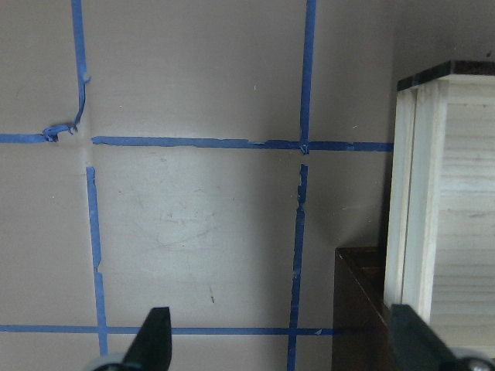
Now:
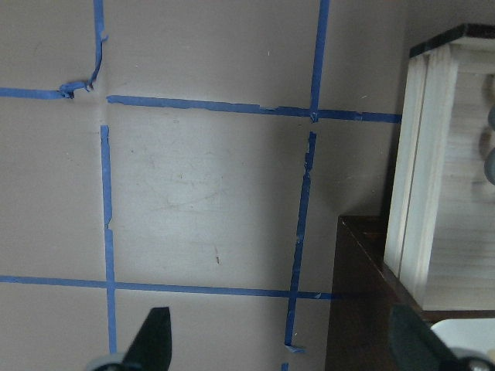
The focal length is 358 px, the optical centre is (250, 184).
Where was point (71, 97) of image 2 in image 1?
[55, 140]
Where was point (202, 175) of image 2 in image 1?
[192, 213]
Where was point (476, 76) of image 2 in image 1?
[468, 106]
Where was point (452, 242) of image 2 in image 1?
[454, 278]
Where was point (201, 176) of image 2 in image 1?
[191, 214]
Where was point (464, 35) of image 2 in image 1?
[451, 72]
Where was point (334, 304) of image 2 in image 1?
[336, 341]
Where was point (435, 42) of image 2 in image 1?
[422, 77]
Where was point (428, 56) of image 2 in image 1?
[416, 90]
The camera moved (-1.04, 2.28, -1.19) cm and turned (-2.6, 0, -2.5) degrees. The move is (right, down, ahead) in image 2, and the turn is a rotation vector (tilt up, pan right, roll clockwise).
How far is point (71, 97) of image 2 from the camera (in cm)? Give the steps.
Match in image 1: (55, 140)
Lens distortion: small
Without the rotation = (55, 140) rotated by (2.6, 0, 2.5) degrees = (56, 115)
Disparity in y = 115 - 97 = 18 px
Pixels from centre = 115 - 184 = -69 px
Depth = (focal length * move down - pixels from centre * move ahead) / disparity = (358 * 2.28 - (-69) * (-1.19)) / 18 = (816.24 - 82.11) / 18 = 734.13 / 18 = 40.8 cm
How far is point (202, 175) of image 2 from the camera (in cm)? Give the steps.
Match in image 1: (192, 213)
Lens distortion: small
Without the rotation = (192, 213) rotated by (2.6, 0, 2.5) degrees = (191, 194)
Disparity in y = 194 - 175 = 19 px
Pixels from centre = 194 - 184 = 10 px
Depth = (focal length * move down - pixels from centre * move ahead) / disparity = (358 * 2.28 - 10 * (-1.19)) / 19 = (816.24 - (-11.9)) / 19 = 828.14 / 19 = 43.6 cm
